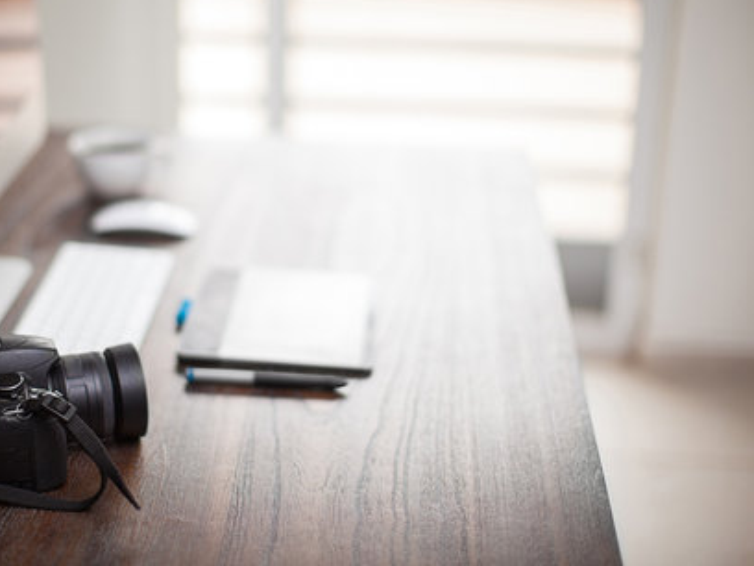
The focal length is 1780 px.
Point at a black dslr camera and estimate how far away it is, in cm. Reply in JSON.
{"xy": [34, 380], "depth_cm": 145.5}
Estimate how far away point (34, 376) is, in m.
1.456
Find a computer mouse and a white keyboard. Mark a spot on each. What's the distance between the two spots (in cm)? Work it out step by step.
Computer mouse: at (143, 219), depth ≈ 188.0 cm
White keyboard: at (97, 296), depth ≈ 173.3 cm
Gap across the image ≈ 8.4 cm
Depth gap = 188.0 - 173.3 = 14.7 cm
Straight-line distance = sqrt(gap across the image^2 + depth gap^2) = sqrt(8.4^2 + 14.7^2) = 16.9 cm
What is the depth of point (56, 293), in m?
1.742
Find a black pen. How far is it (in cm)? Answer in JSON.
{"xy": [265, 378], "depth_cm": 159.5}
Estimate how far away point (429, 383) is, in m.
1.599
